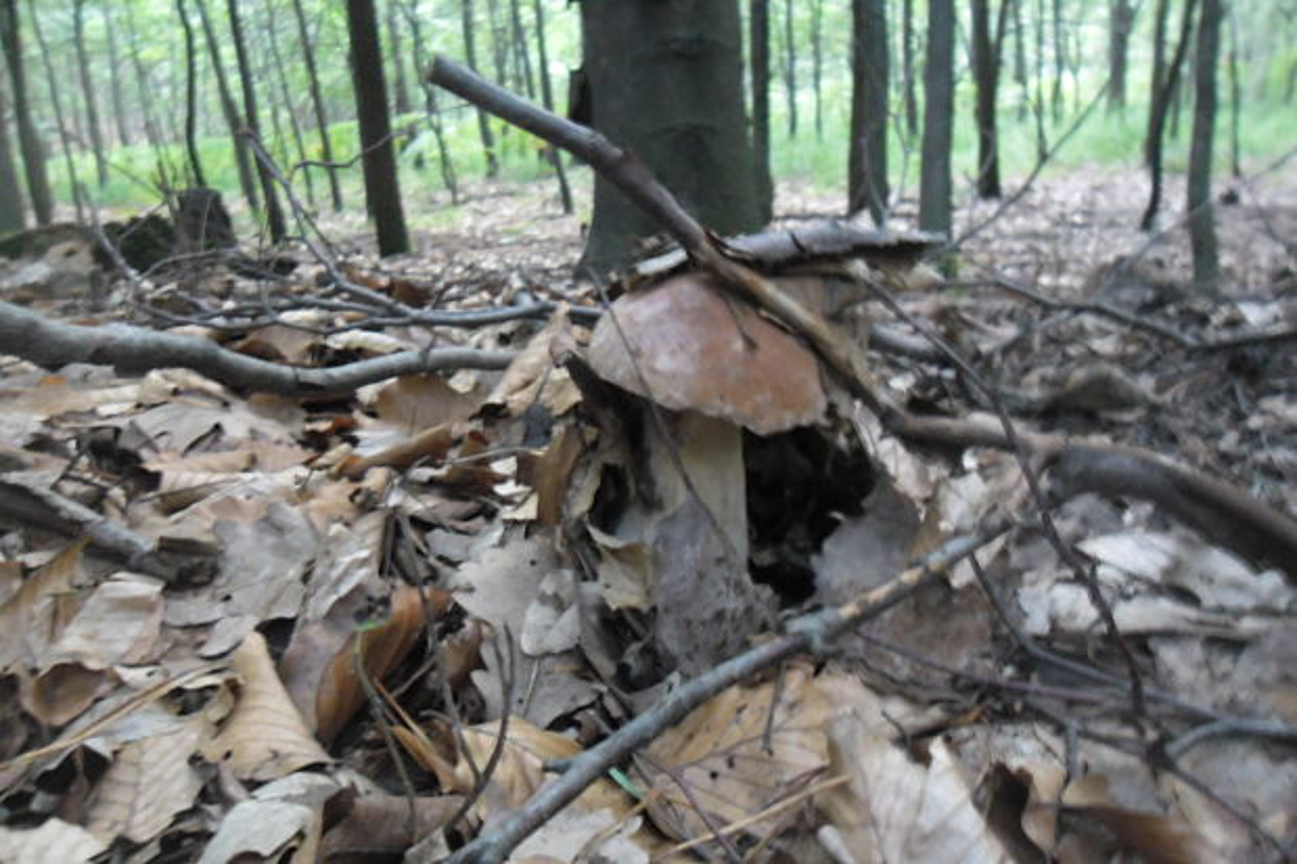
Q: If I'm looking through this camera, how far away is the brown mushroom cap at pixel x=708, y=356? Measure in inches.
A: 15.2 in
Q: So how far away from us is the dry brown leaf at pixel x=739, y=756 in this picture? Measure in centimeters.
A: 38.5 cm
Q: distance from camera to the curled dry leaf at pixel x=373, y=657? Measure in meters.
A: 0.420 m
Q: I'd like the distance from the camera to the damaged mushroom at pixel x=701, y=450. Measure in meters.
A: 0.424 m
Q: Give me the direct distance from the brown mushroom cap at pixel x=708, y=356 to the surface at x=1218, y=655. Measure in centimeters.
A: 21.5 cm
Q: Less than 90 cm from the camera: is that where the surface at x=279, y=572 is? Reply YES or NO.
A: YES
